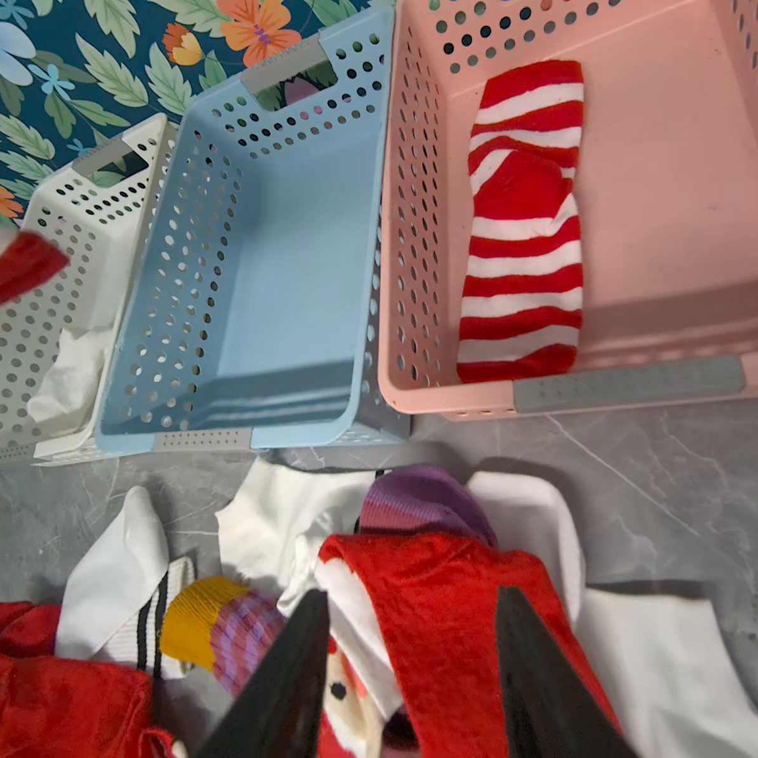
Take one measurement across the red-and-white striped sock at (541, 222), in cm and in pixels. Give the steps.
Actual size ≈ 7.0 cm
Endpoints: (473, 219), (579, 225)
Apparent size = √((579 − 473)² + (225 − 219)²) = 106 px
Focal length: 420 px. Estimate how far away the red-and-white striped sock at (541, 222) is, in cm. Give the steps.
Depth = focal length × actual size ÷ apparent size = 420 × 7.0 ÷ 106 = 27.7 cm
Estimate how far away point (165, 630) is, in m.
0.281
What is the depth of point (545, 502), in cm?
23.2
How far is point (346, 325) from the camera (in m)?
0.331
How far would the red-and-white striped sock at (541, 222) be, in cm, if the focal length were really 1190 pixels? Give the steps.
Depth = focal length × actual size ÷ apparent size = 1190 × 7.0 ÷ 106 = 78.6 cm
